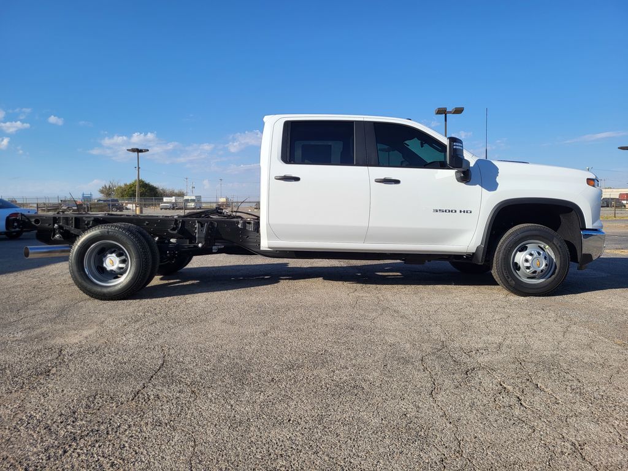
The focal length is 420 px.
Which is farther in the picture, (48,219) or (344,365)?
(48,219)

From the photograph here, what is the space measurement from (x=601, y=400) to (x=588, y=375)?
1.33 ft

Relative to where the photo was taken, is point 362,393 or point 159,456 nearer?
point 159,456

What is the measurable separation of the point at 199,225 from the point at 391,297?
2.62m

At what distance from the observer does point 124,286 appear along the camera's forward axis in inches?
188

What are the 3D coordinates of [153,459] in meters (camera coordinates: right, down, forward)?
(-0.74, 1.03, 1.92)

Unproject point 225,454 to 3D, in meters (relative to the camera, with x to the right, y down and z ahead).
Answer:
(-0.42, 1.03, 1.96)

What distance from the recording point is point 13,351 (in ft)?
10.6

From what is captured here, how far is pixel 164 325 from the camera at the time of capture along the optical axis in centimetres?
392

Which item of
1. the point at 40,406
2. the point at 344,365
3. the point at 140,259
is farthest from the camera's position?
the point at 140,259

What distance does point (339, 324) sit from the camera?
3.93m

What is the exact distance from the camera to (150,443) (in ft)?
6.70

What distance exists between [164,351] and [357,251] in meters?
2.65

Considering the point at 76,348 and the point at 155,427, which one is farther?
the point at 76,348

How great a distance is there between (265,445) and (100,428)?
2.89 ft

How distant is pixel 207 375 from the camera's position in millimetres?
2814

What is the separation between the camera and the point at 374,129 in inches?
205

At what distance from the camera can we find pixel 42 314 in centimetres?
427

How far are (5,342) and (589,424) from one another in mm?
4174

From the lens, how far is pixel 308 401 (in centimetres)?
247

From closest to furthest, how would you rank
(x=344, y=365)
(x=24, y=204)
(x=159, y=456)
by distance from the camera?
(x=159, y=456)
(x=344, y=365)
(x=24, y=204)

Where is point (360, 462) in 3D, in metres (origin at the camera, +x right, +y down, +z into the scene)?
(0.21, 1.03, 1.91)

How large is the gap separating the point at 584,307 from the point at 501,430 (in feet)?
10.6
